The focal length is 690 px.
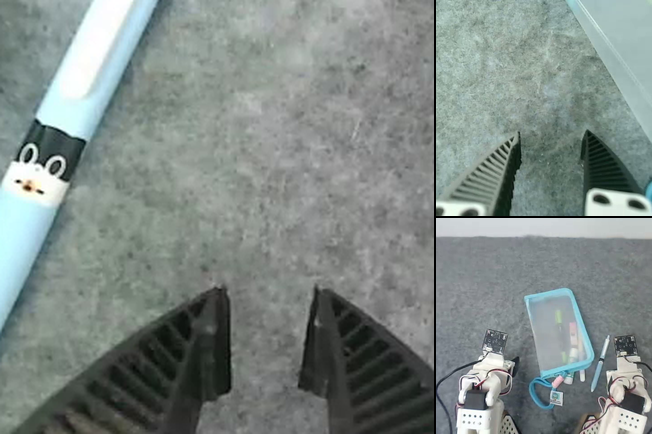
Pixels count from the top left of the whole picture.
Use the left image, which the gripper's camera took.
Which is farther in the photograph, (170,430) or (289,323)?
(289,323)

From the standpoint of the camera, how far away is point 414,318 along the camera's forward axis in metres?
0.137

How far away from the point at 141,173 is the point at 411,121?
0.184ft

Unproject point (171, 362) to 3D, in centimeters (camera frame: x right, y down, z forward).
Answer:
(-0.7, 2.3, 11.2)

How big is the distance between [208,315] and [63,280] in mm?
32

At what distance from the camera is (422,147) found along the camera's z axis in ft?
0.457

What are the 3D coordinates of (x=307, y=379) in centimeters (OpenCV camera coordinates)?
(1.7, 3.0, 12.6)

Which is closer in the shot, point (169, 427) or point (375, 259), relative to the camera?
point (169, 427)

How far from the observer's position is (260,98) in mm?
138

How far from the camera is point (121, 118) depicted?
136 mm

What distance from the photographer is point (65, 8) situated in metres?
0.137

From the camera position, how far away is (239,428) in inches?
5.30

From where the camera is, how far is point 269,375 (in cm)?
13.5

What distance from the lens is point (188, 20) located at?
0.138 m

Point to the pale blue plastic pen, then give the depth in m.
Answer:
[83,89], 0.128 m
